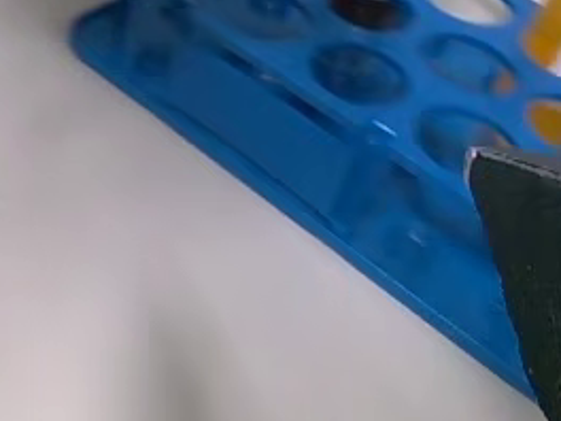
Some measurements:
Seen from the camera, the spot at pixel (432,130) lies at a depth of 23 cm.
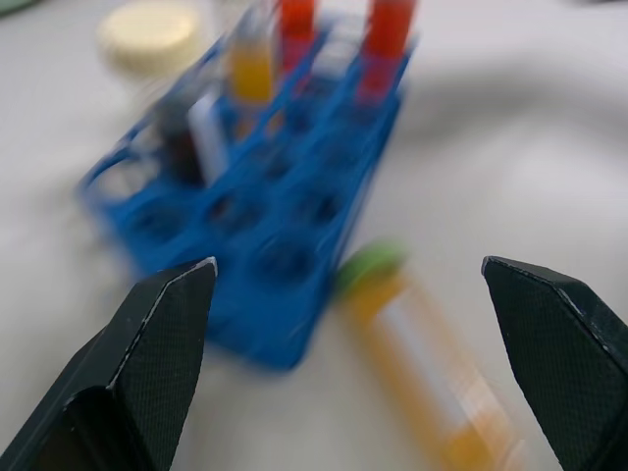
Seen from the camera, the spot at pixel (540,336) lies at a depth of 8 cm.
